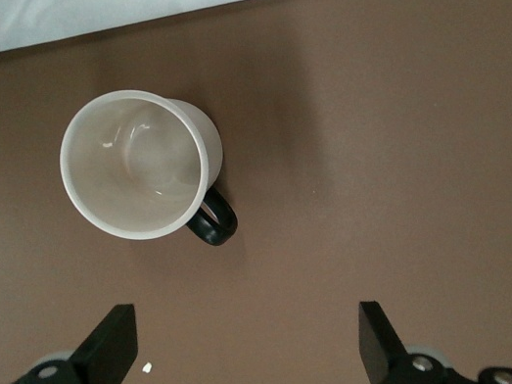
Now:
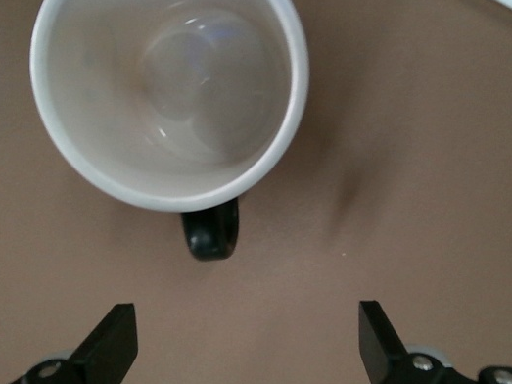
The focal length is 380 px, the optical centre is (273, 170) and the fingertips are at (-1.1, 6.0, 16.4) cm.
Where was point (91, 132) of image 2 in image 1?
[121, 216]
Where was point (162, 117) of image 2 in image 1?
[157, 185]
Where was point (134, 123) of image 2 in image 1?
[143, 198]
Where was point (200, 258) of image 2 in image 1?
[218, 244]
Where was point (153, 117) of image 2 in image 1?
[151, 188]
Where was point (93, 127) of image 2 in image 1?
[121, 213]
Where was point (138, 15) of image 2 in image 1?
[106, 146]
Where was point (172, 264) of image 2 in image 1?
[224, 265]
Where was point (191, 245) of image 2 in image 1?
[208, 240]
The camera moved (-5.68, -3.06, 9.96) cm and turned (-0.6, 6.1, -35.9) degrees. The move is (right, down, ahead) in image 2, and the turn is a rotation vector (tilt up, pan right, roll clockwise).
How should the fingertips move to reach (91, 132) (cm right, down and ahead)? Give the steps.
Same point in image 1: (121, 216)
Lens distortion: small
With the camera's turn undone = (121, 216) rotated by (0.6, -6.1, 35.9) degrees = (78, 99)
Disparity in y = 99 - 132 = -33 px
Pixels from centre = 99 - 170 = -71 px
Depth = (focal length * move down - pixels from centre * move ahead) / disparity = (380 * (-3.06) - (-71) * 9.96) / (-33) = (-1162.8 - (-707.16)) / (-33) = -455.64 / (-33) = 13.8 cm
Right of the camera = (x - centre x) * depth / focal length = (91 - 273) * 13.8 / 380 = -6.6 cm
Down from the camera = (y - centre y) * depth / focal length = (132 - 170) * 13.8 / 380 = -1.4 cm
Offset = (right, down, depth) - fingertips = (-6.6, -1.4, 13.8) - (-1.1, 6.0, 16.4) = (-5.5, -7.4, -2.6) cm
Would the fingertips close on that exact spot? no
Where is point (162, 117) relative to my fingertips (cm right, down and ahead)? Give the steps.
Same point in image 1: (157, 185)
Lens distortion: small
With the camera's turn undone = (157, 185) rotated by (0.6, -6.1, 35.9) degrees = (129, 96)
Disparity in x = 129 - 162 = -33 px
Pixels from centre = 129 - 273 = -144 px
Depth = (focal length * move right - pixels from centre * move ahead) / disparity = (380 * (-5.68) - (-144) * 9.96) / (-33) = (-2158.4 - (-1434.24)) / (-33) = -724.16 / (-33) = 21.9 cm
Right of the camera = (x - centre x) * depth / focal length = (162 - 273) * 21.9 / 380 = -6.4 cm
Down from the camera = (y - centre y) * depth / focal length = (117 - 170) * 21.9 / 380 = -3.1 cm
Offset = (right, down, depth) - fingertips = (-6.4, -3.1, 21.9) - (-1.1, 6.0, 16.4) = (-5.3, -9.1, 5.5) cm
Would the fingertips close on that exact spot? no
